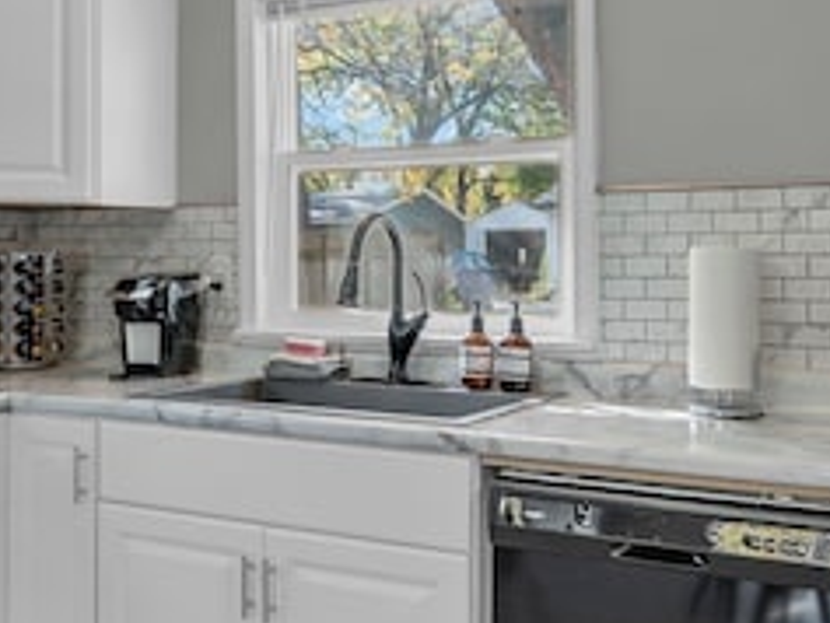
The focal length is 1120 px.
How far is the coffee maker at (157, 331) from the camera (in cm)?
312.1
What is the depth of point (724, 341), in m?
2.34
